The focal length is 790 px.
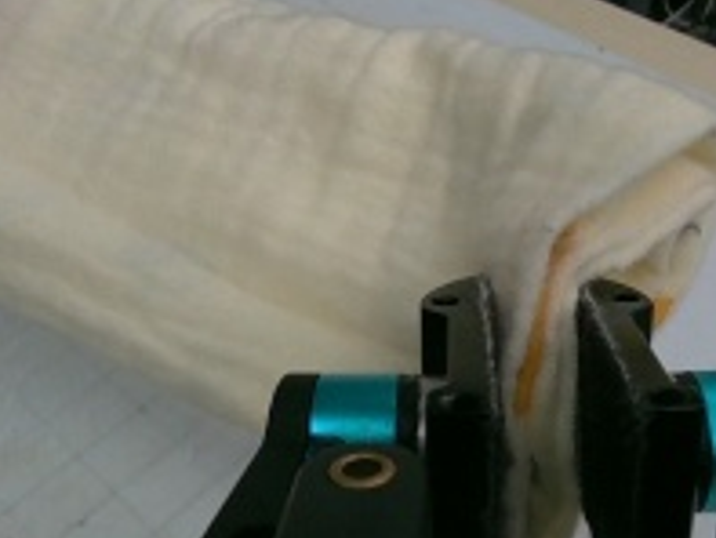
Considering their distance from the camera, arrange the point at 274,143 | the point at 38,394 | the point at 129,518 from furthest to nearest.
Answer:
the point at 38,394, the point at 129,518, the point at 274,143

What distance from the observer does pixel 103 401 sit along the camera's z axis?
0.880ft

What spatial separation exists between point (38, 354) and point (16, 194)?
0.559 feet

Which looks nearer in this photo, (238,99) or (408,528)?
(408,528)

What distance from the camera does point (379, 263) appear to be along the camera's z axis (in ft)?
0.34

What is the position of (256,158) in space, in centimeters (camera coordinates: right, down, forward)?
(-1.4, -1.5, 11.3)

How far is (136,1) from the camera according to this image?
0.449 feet

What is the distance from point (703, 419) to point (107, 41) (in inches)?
4.30

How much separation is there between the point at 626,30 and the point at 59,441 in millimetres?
349

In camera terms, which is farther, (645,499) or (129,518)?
(129,518)

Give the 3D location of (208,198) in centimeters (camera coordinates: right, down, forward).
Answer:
(-2.1, -1.0, 11.6)

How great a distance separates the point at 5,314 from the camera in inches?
11.71

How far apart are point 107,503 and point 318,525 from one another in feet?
0.66

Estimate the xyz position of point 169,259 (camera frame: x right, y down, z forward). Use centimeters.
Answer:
(-2.7, -0.1, 11.8)

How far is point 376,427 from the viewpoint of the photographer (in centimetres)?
7.6

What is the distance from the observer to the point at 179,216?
118 millimetres

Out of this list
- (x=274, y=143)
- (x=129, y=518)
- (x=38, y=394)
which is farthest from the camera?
(x=38, y=394)

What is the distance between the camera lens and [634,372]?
0.08 m

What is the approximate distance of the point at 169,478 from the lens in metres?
0.25

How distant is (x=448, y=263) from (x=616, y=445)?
0.03m

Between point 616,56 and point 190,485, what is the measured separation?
0.960 feet

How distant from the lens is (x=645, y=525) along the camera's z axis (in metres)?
0.07
